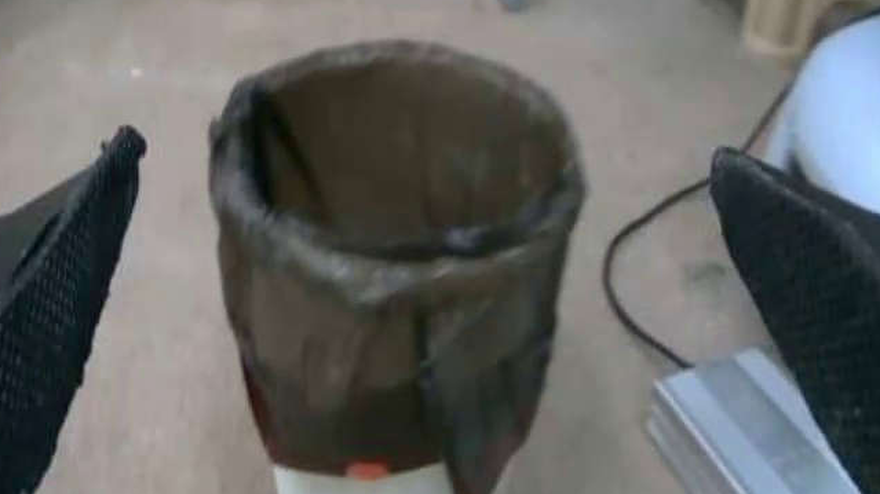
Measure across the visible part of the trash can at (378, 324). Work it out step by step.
Real span ≈ 20.3 cm
Edges: (237, 342), (556, 302)
Apparent span = √((556 - 237)² + (342 - 302)²) = 321 px
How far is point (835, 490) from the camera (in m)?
0.505
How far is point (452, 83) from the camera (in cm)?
54.8
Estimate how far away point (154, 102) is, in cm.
108.5
